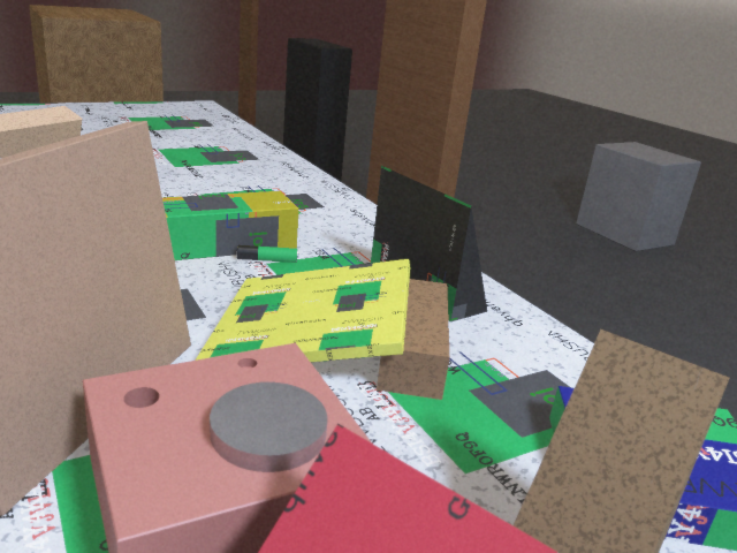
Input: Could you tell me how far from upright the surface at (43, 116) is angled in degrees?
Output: 73 deg
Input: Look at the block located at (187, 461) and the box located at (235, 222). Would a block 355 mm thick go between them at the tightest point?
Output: no
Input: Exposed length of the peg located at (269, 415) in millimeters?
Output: 7 mm
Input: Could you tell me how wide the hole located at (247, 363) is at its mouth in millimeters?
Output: 8 mm
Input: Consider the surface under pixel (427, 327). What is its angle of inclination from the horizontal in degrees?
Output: 0 deg
